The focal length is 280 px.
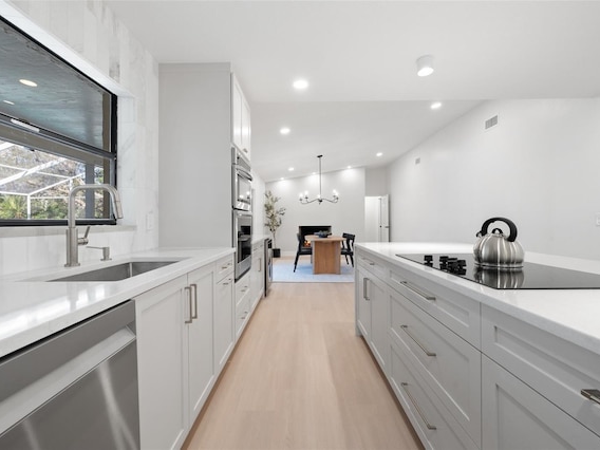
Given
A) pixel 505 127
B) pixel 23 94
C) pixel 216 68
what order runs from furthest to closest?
pixel 505 127 → pixel 216 68 → pixel 23 94

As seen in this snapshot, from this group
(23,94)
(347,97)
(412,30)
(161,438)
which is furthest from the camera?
(347,97)

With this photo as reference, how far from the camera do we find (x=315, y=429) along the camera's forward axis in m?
1.52

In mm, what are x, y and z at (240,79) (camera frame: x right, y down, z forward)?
(-581, -1420, 2710)

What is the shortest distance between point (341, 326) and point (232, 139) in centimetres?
219

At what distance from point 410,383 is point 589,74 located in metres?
3.23

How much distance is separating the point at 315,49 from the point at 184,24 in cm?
96

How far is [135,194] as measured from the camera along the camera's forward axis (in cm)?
206

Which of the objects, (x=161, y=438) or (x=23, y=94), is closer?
(x=161, y=438)

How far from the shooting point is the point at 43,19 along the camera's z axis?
132cm

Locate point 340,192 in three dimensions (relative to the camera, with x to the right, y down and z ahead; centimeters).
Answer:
(140, -110, 943)

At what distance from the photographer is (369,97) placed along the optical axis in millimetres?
3099

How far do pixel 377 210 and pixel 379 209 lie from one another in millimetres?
128

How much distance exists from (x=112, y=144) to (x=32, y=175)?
68cm

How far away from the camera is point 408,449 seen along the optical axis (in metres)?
1.38

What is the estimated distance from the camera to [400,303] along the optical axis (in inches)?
61.1

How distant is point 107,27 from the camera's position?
1753 millimetres

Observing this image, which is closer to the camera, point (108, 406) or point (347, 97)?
point (108, 406)

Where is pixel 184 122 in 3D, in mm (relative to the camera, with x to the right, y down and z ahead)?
(-1007, -899, 2423)

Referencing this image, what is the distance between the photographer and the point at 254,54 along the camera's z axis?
228cm

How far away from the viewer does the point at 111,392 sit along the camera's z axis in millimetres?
782

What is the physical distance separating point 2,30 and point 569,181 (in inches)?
181

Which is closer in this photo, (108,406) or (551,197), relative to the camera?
(108,406)
